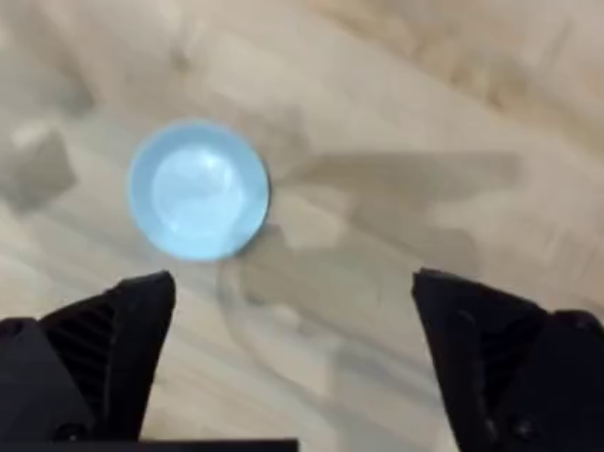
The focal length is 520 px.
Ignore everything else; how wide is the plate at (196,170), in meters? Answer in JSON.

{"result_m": 0.113}

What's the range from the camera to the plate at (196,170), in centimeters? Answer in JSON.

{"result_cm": 42.5}

